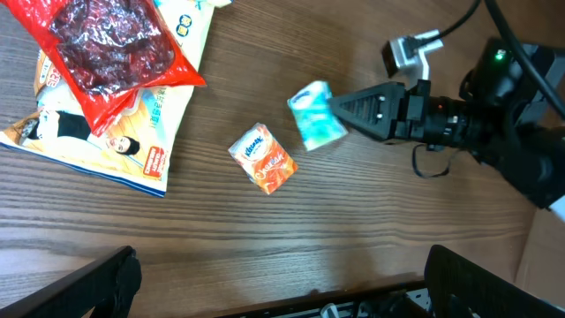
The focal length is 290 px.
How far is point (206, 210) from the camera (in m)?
0.344
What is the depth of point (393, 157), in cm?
47.2
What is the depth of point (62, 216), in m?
0.279
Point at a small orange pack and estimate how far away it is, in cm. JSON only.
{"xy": [258, 153], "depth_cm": 32.9}
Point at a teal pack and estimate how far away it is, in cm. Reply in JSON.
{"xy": [322, 129], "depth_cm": 35.1}
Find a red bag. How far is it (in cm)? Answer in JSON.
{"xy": [104, 39], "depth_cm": 22.2}
